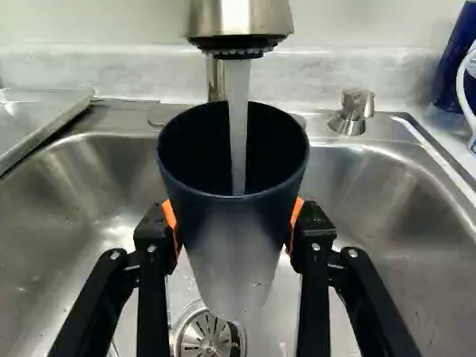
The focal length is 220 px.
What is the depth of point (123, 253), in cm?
12.3
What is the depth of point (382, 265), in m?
0.326
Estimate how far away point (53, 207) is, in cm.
33.2
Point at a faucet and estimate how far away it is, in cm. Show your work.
Pixel: (357, 100)
Endpoints: (343, 134), (365, 89)
Apparent size = sqrt((365 - 343)^2 + (134 - 89)^2) = 50 px
Real size ≈ 6.8 cm
Distance = focal length * real size / apparent size = 220 * 6.8 / 50 = 29.9 cm
